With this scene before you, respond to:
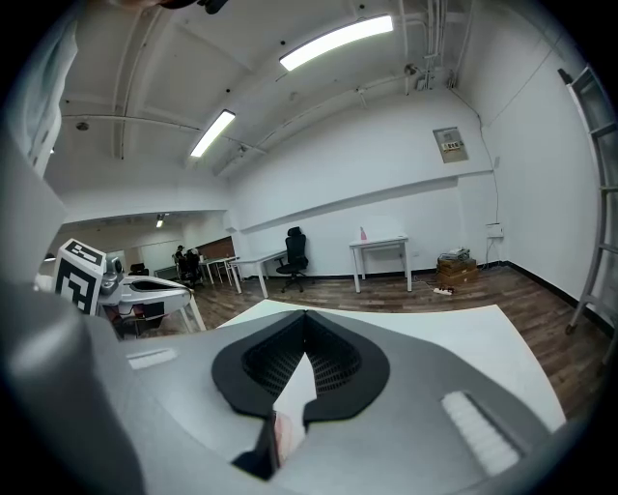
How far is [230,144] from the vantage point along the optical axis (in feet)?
7.42

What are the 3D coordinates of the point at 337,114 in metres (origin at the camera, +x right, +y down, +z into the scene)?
(0.415, -1.961, 1.811)

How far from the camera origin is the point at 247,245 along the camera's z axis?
3.45 m

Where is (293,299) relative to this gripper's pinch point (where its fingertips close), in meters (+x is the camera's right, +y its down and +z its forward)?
(-0.248, 0.787, 1.932)

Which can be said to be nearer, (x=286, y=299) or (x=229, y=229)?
(x=286, y=299)

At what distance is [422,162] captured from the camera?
1.45 meters

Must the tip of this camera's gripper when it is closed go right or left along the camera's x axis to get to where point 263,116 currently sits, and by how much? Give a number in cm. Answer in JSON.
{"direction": "left", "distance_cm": 72.9}

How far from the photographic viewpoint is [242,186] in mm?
3065

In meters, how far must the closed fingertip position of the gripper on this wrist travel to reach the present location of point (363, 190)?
2.10

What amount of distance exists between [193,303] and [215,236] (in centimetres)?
356.8

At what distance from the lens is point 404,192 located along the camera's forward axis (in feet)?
5.58

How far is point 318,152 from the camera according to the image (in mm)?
2098

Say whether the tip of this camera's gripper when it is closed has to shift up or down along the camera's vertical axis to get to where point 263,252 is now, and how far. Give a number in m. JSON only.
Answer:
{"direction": "down", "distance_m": 0.182}

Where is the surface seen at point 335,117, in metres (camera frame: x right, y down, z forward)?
(0.386, -1.918, 1.835)

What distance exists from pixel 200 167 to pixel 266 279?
2.98 m

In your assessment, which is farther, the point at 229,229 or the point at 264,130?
the point at 229,229

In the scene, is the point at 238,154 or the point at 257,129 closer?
the point at 257,129

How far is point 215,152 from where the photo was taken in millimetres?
2343

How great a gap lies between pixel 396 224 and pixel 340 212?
83.8cm

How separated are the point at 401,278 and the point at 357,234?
0.90 metres

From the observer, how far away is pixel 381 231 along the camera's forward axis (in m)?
1.95

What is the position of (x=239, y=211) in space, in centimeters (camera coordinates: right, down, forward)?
(-169.0, -73.0, 325.7)

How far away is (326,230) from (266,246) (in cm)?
149.0

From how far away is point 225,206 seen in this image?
10.473ft

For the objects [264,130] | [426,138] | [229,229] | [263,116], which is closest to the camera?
[426,138]

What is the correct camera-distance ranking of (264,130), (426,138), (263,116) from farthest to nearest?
(264,130), (263,116), (426,138)

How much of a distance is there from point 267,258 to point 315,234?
0.89 m
